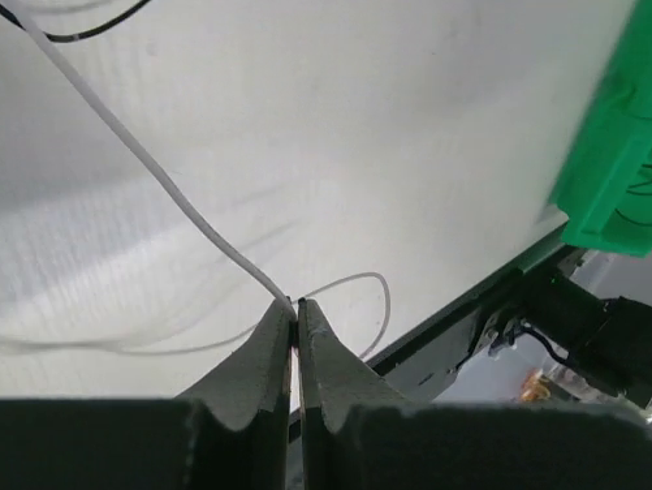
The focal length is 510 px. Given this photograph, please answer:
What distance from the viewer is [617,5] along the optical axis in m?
0.314

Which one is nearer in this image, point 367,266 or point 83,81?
point 83,81

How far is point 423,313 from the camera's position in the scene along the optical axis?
0.390 metres

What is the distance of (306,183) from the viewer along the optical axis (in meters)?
0.210

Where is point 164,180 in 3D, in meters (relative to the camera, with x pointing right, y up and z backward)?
(-0.052, 0.021, -0.162)

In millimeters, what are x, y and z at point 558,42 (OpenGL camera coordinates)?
(129, 112, -289)

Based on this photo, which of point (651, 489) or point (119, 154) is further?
point (119, 154)

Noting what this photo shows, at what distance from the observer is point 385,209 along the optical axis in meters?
0.265

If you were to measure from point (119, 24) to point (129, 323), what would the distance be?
107 millimetres

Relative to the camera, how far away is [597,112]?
38.7 centimetres

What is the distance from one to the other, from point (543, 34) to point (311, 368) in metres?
0.253

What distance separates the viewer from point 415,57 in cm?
21.2

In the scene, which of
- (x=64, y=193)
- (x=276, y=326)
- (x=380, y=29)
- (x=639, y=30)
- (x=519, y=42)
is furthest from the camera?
(x=639, y=30)

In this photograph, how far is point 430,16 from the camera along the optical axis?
8.02 inches

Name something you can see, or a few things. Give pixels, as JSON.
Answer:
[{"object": "whitish cable", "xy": [141, 154]}, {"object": "black cable", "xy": [78, 37]}]

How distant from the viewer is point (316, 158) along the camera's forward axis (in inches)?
8.12

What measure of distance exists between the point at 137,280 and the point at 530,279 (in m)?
0.434

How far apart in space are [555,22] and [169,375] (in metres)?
0.263
